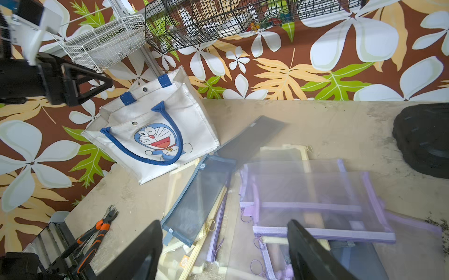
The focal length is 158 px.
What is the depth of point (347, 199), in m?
0.295
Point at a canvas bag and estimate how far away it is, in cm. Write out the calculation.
Location: (195, 120)
Edge pixels: (102, 150), (202, 103)
Apparent size = sqrt((202 - 102)**2 + (150 - 103)**2) = 110 px
Physical size ~ 31.3 cm
Depth = focal length * physical size / apparent size = 158 * 31.3 / 110 = 45.0 cm
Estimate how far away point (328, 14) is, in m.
0.397
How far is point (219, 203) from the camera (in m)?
0.411
